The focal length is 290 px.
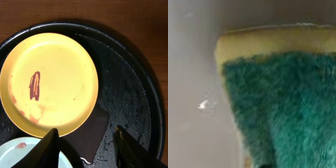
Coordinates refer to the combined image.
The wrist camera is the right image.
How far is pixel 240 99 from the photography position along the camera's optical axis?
93 mm

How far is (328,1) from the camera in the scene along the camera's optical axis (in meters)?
0.10

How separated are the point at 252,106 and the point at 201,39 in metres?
0.03

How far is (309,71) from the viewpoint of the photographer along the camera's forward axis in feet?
0.27

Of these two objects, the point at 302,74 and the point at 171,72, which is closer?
the point at 302,74

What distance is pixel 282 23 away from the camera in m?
0.10

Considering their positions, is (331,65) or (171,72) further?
(171,72)

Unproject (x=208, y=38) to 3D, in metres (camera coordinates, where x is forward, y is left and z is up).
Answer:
(0.105, 0.014, 0.016)

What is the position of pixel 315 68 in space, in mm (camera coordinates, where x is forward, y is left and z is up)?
(83, -19, 5)

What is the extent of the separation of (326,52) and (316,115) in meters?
0.02

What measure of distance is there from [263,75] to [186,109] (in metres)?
0.04

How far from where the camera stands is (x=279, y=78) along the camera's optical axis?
86mm

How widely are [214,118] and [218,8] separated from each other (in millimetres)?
42

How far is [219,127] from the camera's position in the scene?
120 mm

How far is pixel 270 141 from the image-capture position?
9.2cm

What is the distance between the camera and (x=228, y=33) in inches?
4.09
